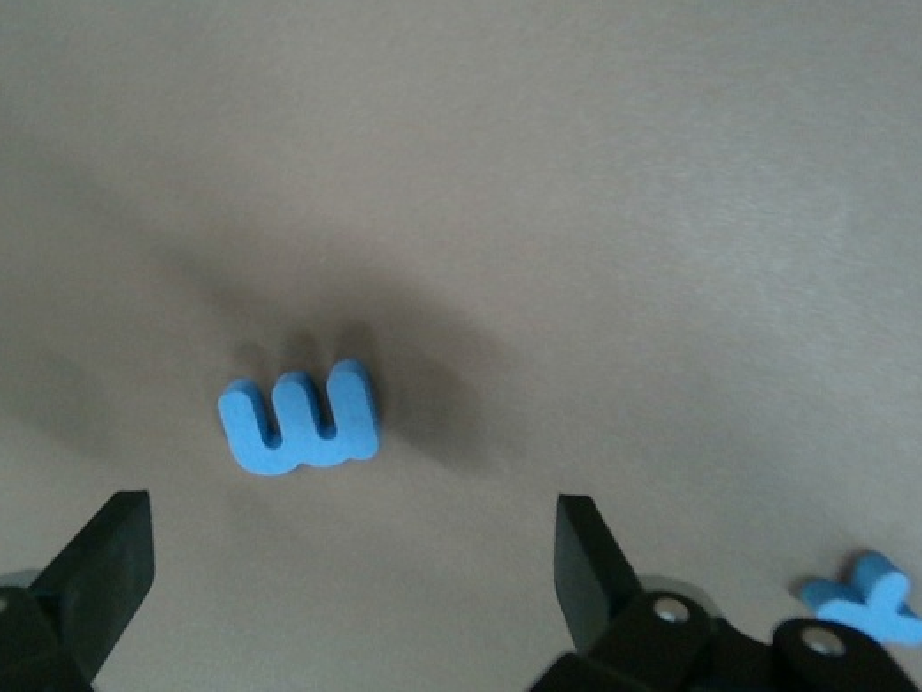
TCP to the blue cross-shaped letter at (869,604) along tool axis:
1.3 centimeters.
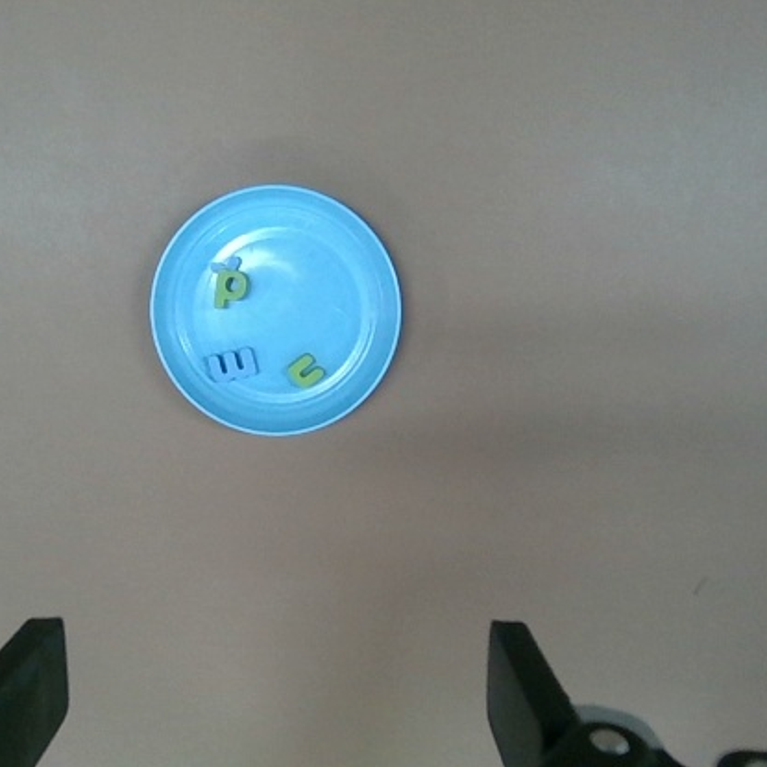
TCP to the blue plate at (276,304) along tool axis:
43.8 centimeters.
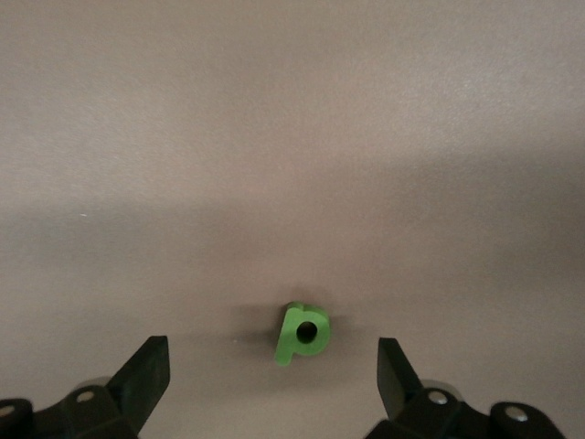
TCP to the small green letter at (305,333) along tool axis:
1.7 centimeters.
